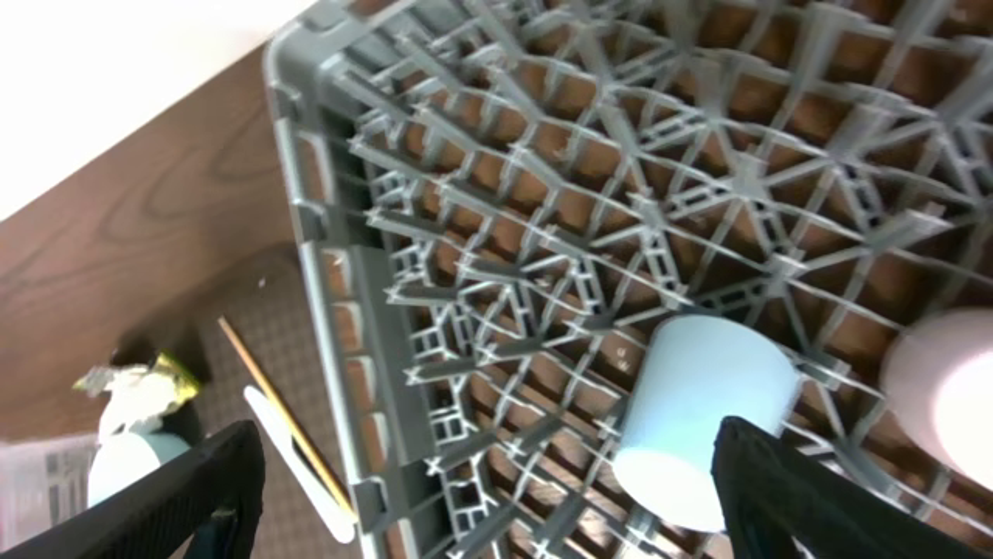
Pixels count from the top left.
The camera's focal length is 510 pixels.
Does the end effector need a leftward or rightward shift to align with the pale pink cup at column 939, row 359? right
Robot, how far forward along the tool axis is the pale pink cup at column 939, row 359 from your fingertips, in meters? 0.095
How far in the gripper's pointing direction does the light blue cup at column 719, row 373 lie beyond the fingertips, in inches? 5.0
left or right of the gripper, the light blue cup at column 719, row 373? right
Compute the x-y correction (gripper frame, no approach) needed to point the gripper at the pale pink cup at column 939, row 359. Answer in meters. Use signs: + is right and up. 0.176, -0.040
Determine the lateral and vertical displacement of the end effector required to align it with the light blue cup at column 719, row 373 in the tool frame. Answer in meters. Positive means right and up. 0.107, -0.069
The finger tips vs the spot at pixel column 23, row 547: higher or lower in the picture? higher
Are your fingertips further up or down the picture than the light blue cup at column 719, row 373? down
